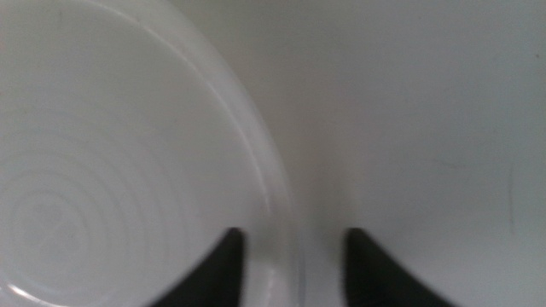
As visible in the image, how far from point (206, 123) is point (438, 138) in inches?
2.97

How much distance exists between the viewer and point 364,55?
12.5cm

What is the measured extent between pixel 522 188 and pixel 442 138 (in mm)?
29

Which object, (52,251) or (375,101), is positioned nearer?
(375,101)

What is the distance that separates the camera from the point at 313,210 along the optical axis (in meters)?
0.135

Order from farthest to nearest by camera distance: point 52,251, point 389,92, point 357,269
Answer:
point 52,251 → point 389,92 → point 357,269

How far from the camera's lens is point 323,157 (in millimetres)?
132

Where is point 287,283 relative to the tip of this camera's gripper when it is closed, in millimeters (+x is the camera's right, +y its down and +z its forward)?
(-2, 16, 22)

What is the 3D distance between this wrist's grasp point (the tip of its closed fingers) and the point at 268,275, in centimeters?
2.6

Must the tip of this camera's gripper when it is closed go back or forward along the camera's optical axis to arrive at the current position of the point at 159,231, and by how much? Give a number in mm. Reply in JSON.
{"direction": "forward", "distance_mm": 19}

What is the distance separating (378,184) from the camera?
5.08 inches

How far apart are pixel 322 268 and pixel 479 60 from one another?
0.279 feet

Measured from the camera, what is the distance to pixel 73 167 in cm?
14.0

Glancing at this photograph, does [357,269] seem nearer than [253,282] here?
Yes

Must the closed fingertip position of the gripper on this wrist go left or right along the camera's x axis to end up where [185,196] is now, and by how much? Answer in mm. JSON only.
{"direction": "left", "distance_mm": 37}

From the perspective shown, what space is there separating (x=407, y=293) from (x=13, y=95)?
142 millimetres

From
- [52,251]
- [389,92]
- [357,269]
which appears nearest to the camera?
[357,269]

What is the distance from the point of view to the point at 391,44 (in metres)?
0.123

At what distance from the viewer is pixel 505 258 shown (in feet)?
0.413

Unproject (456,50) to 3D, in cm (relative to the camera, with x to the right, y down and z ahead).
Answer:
(5.6, -3.1, 11.8)

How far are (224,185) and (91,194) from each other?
5.0 cm

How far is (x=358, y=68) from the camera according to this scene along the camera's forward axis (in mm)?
126

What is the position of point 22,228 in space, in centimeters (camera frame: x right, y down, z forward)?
(-9.7, 2.9, 14.9)

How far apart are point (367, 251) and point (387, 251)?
3.7 centimetres

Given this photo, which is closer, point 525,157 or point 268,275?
point 525,157

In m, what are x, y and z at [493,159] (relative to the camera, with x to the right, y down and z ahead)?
(0.068, 0.002, 0.120)

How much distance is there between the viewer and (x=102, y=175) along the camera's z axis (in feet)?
0.453
